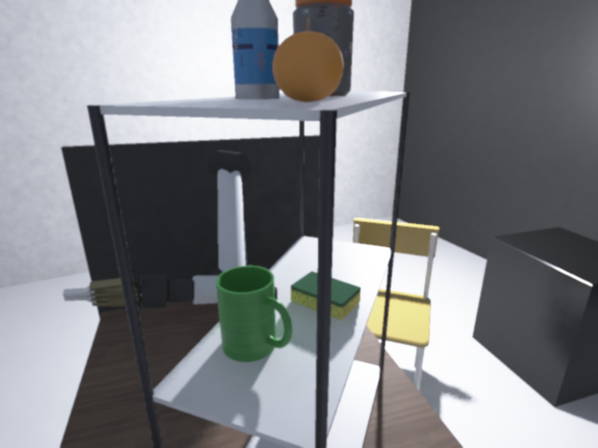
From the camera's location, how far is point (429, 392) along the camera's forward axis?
1960 millimetres

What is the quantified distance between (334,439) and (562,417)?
1.725m

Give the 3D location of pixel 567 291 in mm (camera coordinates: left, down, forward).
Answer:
(-1238, 312, 1729)

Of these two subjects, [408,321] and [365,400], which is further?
[408,321]

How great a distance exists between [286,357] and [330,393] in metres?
0.077

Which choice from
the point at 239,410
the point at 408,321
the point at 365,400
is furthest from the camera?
the point at 408,321

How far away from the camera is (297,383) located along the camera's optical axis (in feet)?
1.392

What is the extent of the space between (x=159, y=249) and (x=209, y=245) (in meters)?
0.143

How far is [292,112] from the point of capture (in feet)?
0.808

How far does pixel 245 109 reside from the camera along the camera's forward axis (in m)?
0.258

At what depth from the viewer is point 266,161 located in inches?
43.10

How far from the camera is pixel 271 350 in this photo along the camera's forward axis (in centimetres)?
47.1

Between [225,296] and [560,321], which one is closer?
[225,296]

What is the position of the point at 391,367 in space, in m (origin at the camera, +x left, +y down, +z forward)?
(-0.216, 0.337, 0.881)

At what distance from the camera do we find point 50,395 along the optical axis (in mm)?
1951

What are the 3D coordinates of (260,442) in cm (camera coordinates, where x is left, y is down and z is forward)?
(7.1, 40.3, 69.0)

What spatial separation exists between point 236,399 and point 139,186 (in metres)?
0.769

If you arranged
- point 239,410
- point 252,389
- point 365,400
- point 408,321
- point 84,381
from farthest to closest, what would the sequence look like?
point 408,321 > point 84,381 > point 365,400 > point 252,389 > point 239,410

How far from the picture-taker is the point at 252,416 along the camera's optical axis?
1.253 ft

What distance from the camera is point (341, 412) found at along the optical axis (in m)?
0.754

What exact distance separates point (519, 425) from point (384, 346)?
1.425 meters

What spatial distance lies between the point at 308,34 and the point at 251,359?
1.180ft

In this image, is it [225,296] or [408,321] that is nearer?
[225,296]
